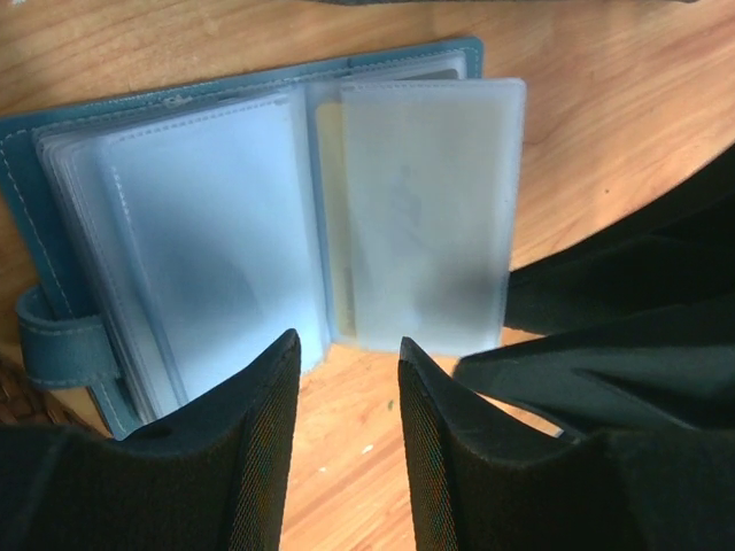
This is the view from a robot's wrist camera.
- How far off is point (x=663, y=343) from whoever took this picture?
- Point (x=663, y=343) appears at a camera distance of 0.122 metres.
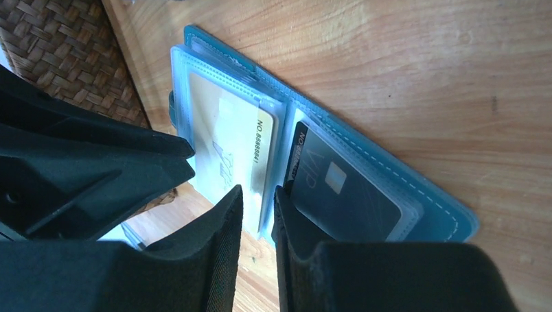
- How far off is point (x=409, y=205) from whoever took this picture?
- Point (x=409, y=205) appears at a camera distance of 0.092 metres.
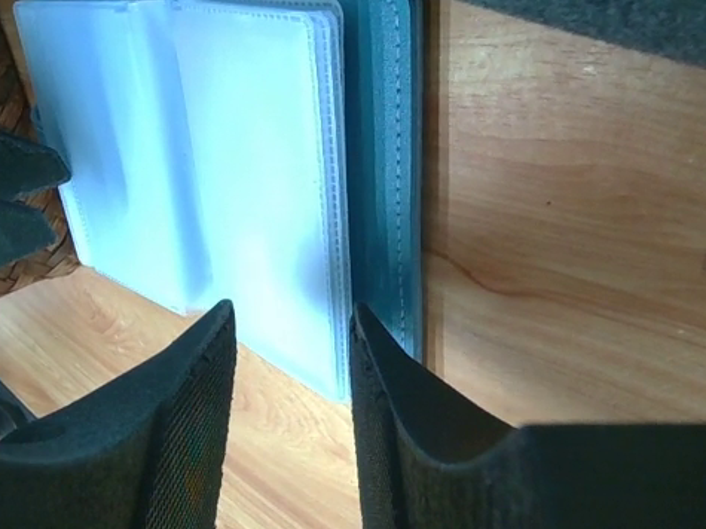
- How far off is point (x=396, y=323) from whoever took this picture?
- Point (x=396, y=323) appears at a camera distance of 0.150 metres.
